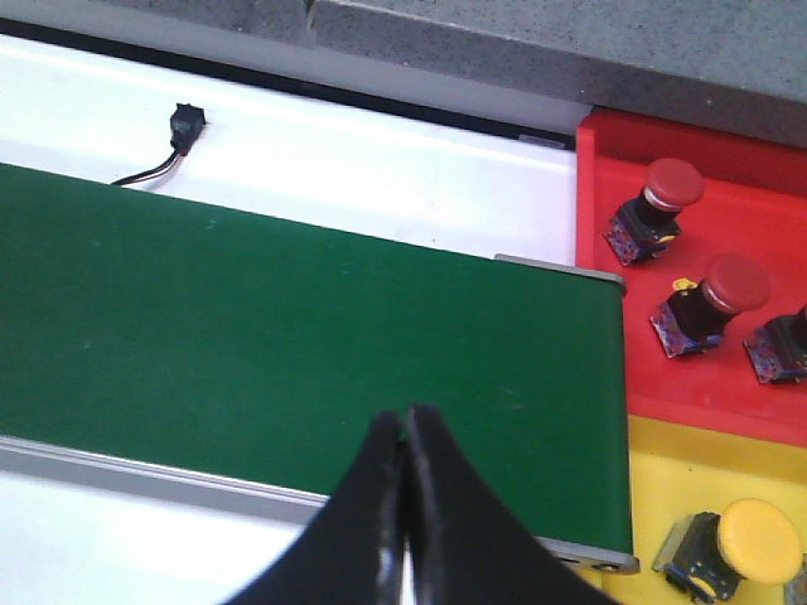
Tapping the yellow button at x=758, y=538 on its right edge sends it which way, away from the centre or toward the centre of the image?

Toward the centre.

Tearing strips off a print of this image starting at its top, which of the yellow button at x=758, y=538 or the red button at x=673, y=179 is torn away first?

The red button.

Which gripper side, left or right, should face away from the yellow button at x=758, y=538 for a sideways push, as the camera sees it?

Left.

